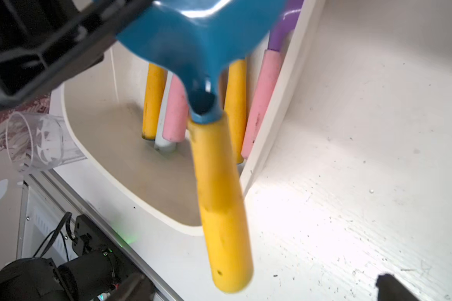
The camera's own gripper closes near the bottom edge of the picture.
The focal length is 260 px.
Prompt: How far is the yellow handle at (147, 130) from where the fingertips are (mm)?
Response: 271 millimeters

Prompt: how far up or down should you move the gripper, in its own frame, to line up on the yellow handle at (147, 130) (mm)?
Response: down by 47 millimeters

